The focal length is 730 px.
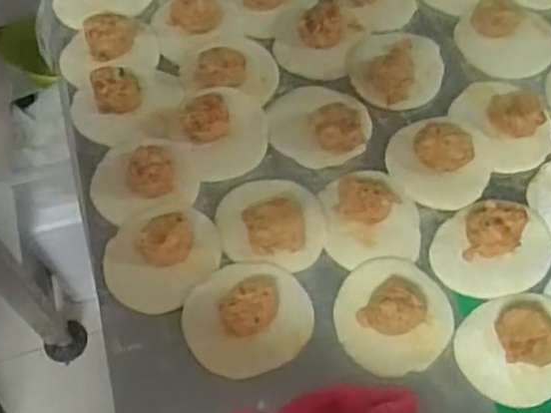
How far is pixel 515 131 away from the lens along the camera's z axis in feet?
1.963

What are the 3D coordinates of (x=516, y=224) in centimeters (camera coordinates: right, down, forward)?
(18.2, 1.4, 55.1)

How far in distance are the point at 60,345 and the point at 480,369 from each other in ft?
3.177

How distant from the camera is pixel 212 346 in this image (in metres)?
0.549

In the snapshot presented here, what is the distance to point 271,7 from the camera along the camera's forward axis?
2.288 feet

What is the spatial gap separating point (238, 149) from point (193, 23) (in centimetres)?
12.5

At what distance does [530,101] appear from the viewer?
1.987ft

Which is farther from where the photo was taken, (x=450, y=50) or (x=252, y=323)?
(x=450, y=50)

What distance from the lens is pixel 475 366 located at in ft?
1.716

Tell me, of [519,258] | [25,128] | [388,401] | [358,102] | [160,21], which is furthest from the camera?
[25,128]

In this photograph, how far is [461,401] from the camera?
0.521 metres

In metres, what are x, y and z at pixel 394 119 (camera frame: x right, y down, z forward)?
(0.104, -0.076, 0.636)

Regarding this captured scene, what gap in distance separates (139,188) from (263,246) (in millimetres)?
115

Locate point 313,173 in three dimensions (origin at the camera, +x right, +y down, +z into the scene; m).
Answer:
(0.033, -0.028, 0.620)

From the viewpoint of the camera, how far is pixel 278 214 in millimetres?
560

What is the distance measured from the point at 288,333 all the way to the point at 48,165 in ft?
2.149

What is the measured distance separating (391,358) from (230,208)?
177 millimetres

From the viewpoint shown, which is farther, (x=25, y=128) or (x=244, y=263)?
(x=25, y=128)

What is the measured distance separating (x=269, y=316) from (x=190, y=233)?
0.090 m

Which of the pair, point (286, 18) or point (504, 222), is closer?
point (504, 222)

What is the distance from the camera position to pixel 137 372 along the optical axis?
54.8cm

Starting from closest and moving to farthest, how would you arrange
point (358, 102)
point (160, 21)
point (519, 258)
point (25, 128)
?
point (519, 258), point (358, 102), point (160, 21), point (25, 128)

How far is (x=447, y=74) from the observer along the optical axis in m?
0.657
